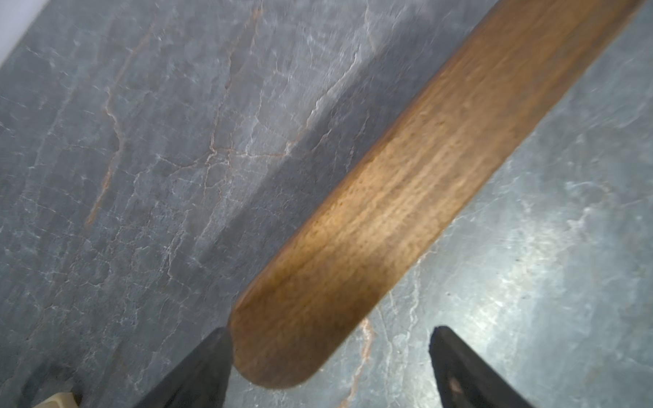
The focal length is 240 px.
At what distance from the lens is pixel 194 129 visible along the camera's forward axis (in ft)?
0.721

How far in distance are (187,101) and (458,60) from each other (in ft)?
0.722

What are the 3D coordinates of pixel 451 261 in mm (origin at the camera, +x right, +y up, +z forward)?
(92, -40, 181)

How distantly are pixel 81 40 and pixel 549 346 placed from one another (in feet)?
1.567

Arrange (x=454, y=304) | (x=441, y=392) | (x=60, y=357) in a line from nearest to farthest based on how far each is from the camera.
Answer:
(x=441, y=392) < (x=454, y=304) < (x=60, y=357)

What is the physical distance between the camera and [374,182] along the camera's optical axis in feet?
0.360

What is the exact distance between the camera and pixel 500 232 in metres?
0.179

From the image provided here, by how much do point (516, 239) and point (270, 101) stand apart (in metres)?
0.217

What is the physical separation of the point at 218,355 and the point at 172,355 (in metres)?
0.165

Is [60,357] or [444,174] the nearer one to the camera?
[444,174]

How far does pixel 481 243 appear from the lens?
0.180 meters

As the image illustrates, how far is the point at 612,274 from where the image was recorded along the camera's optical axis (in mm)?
167

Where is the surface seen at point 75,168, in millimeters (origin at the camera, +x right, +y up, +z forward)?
(-241, 32, 234)

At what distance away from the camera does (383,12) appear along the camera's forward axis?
0.674 ft

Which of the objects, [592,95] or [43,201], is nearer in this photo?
[592,95]

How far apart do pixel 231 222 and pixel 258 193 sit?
3.3 cm

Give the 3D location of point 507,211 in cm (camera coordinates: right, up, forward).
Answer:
(13.2, -0.5, 17.9)

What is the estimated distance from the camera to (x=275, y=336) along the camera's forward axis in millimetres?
113

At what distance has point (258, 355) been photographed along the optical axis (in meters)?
0.113

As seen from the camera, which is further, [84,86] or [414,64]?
[84,86]

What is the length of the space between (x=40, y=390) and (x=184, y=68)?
0.300 meters

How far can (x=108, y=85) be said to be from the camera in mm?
237

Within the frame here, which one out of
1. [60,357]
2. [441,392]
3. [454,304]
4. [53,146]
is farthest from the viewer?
[53,146]
